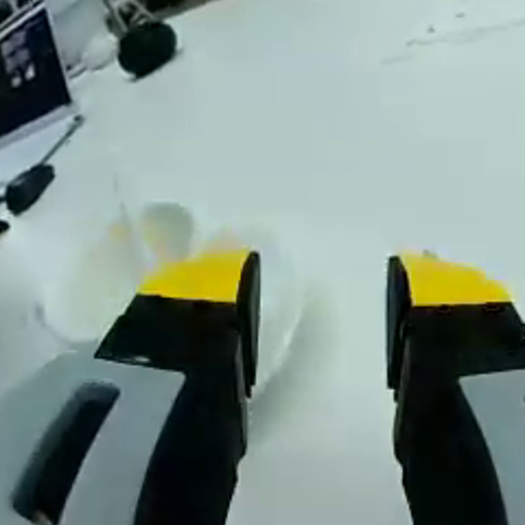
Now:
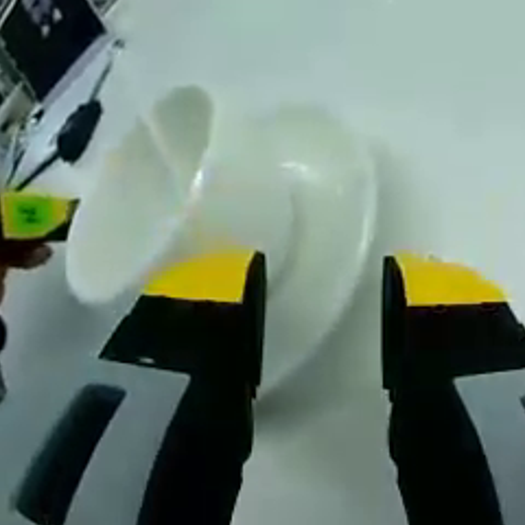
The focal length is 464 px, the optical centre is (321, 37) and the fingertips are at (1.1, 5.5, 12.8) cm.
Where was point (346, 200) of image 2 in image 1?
[282, 302]
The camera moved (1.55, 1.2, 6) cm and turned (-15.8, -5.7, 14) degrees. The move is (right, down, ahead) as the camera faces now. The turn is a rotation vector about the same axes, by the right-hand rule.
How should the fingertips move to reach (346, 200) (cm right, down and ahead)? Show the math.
Same point in image 1: (282, 302)
Lens distortion: too large to triangulate
Depth by eye ≈ 16.9 cm
Right of the camera ≈ 1.0 cm
Down from the camera ≈ 6.2 cm
Offset = (right, down, depth) - fingertips = (1.0, 6.2, 16.9) - (1.1, 5.5, 12.8) = (-0.1, 0.7, 4.1) cm
Between the fingers? no
